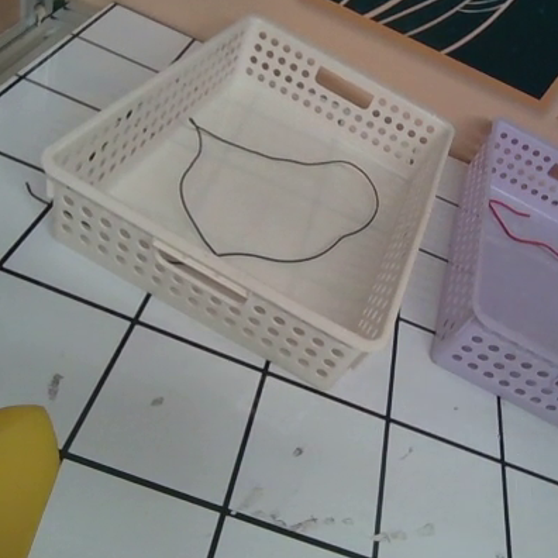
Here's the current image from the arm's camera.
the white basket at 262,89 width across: 25.2 cm
